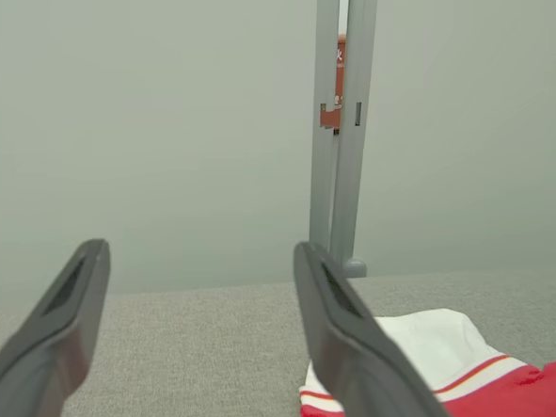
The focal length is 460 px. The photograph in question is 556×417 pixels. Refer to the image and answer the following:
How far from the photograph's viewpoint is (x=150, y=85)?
65.4cm

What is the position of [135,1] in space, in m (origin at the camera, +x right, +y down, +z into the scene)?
(-0.192, -0.284, 0.612)

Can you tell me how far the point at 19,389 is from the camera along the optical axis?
0.062 metres

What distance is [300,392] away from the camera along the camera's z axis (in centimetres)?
31.1

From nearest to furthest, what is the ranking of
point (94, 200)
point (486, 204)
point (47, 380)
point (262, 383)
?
1. point (47, 380)
2. point (262, 383)
3. point (94, 200)
4. point (486, 204)

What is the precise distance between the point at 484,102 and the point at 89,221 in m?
0.637

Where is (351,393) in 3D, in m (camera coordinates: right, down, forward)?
(0.012, 0.031, 0.080)

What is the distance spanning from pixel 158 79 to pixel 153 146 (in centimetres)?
9.9

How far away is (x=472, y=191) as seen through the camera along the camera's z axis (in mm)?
822

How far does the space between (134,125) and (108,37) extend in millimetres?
128

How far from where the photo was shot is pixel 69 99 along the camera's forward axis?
636 mm

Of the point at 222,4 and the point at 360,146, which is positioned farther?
the point at 360,146

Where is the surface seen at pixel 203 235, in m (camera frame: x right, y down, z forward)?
(-0.123, 0.045, 0.757)

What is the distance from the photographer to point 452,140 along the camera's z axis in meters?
0.782

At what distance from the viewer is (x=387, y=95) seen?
0.733m

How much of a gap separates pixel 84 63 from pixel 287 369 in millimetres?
513

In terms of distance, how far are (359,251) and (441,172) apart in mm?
178

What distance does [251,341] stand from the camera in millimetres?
381

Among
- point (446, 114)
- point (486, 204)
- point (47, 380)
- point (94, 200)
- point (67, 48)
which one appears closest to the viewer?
point (47, 380)

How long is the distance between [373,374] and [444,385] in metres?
0.288

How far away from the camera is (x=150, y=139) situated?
0.682 meters

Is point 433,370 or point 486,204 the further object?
point 486,204

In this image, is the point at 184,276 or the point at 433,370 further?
the point at 184,276
